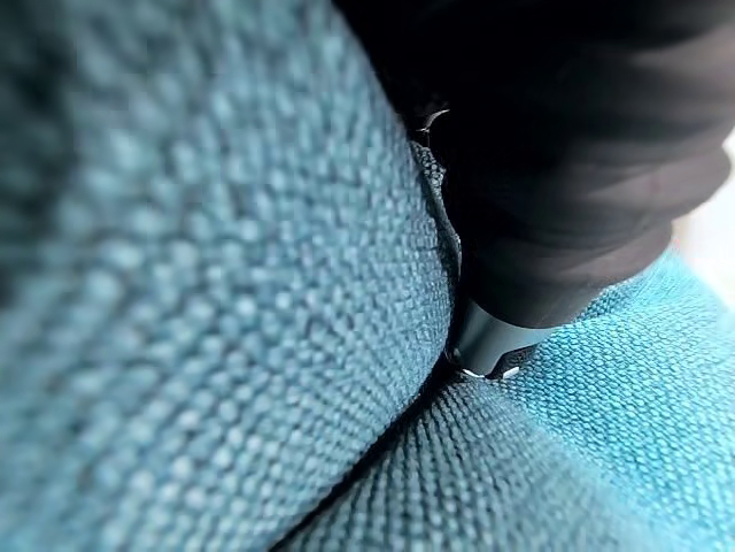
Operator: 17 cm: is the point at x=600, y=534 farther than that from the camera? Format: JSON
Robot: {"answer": false}
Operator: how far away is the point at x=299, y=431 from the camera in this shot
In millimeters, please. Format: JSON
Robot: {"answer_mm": 56}
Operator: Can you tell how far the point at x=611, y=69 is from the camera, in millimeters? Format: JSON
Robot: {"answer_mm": 45}
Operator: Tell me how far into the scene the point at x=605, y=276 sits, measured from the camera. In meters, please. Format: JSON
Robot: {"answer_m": 0.072}
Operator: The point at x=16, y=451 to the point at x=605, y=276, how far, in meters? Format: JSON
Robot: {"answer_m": 0.091}
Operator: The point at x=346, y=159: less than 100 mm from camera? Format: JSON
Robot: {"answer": true}
